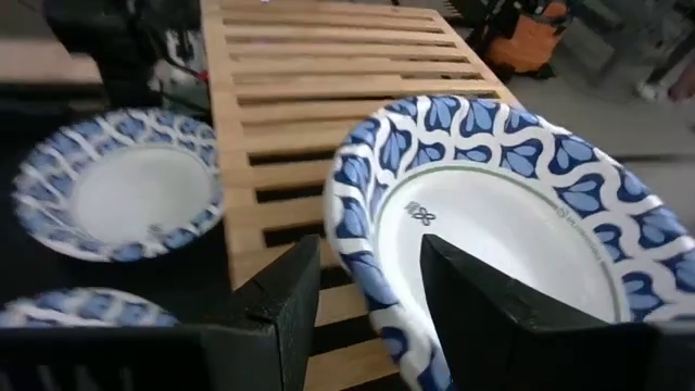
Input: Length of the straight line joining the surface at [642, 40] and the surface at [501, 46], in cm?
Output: It's about 109.9 cm.
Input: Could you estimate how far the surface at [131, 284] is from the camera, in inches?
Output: Approximately 12.3 in.
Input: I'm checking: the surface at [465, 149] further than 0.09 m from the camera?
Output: yes
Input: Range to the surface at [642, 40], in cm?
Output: The surface at [642, 40] sits about 246.0 cm away.
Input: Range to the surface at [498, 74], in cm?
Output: About 238.1 cm.
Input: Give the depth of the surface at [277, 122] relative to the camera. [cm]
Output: Around 23.5 cm.
